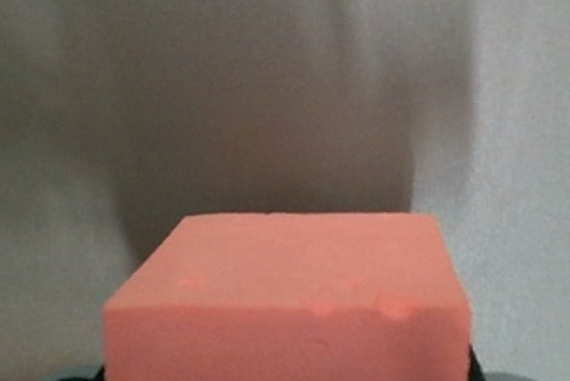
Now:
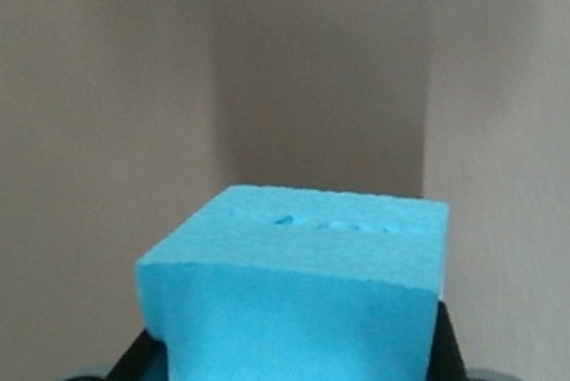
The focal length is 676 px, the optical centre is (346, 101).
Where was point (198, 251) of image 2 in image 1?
moved
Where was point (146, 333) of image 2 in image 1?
on the gripper
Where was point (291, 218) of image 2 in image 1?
moved
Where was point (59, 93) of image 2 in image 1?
out of view
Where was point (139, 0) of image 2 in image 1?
out of view
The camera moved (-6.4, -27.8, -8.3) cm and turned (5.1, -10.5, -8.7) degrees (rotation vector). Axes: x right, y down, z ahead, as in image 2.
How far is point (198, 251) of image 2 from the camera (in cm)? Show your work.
Same point in image 1: it moved, so can't triangulate
Depth ≈ 13.1 cm
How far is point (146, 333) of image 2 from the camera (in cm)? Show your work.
Same point in image 1: it moves with the camera, so can't triangulate
Depth ≈ 13.8 cm
